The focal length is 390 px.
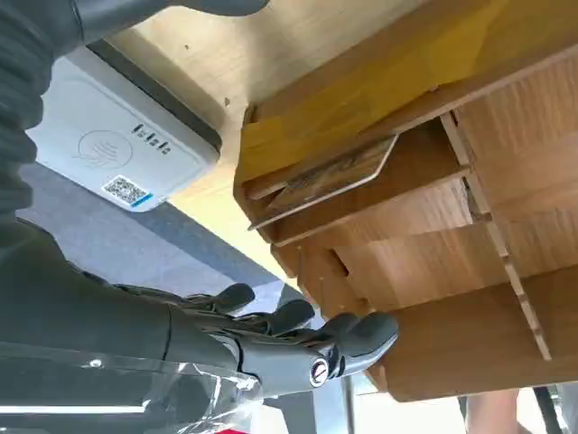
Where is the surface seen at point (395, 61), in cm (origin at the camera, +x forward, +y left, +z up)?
(17.1, -4.7, 6.8)

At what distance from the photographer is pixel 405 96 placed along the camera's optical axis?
0.156 meters

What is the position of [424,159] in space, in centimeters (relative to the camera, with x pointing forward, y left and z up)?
(16.8, -5.9, 2.5)

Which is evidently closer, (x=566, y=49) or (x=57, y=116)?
(x=566, y=49)

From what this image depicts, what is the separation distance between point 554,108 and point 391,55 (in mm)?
70

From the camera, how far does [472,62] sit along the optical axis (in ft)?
0.471

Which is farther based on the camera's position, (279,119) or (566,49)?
(279,119)

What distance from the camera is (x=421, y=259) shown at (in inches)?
9.57

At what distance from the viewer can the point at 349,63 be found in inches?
7.60

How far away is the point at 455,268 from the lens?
0.240 m

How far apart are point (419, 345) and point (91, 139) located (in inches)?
9.07

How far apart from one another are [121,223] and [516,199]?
1.611 m

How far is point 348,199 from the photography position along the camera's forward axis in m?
0.184

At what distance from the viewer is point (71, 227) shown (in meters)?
1.620

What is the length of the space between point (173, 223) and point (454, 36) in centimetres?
153.3

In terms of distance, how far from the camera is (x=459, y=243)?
0.229 metres

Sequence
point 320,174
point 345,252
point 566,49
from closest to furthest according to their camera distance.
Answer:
point 566,49 < point 320,174 < point 345,252

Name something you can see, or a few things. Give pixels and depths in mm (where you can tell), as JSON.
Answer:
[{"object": "pale card", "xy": [330, 174]}, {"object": "white card sensor", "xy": [116, 145], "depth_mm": 212}, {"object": "box", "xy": [490, 227]}]
